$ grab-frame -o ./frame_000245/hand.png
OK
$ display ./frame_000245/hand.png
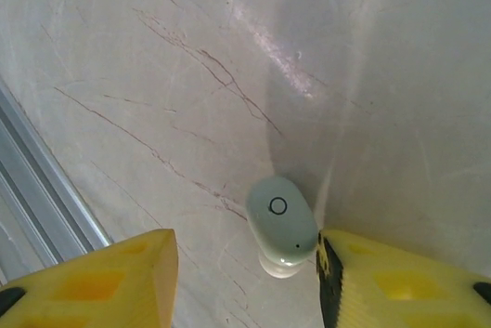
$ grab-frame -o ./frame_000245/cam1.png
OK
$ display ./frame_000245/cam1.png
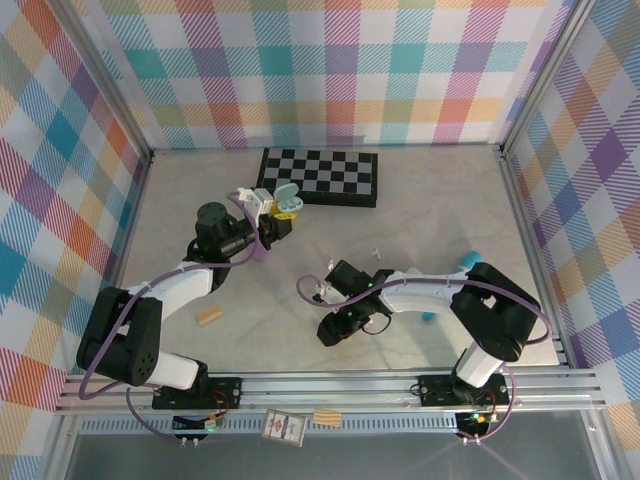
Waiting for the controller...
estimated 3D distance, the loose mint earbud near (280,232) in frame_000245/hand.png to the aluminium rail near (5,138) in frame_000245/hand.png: 15 cm.
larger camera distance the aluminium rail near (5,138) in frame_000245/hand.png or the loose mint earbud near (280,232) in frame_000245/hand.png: The aluminium rail.
